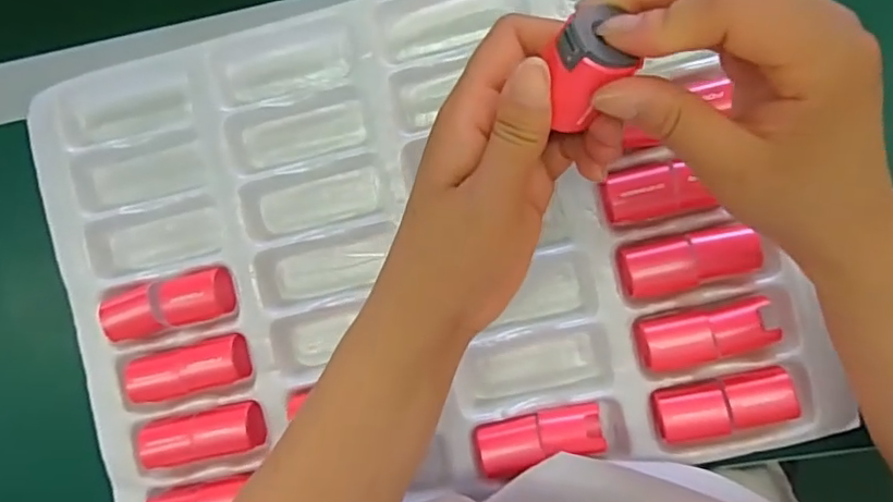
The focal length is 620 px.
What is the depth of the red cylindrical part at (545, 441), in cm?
36.6
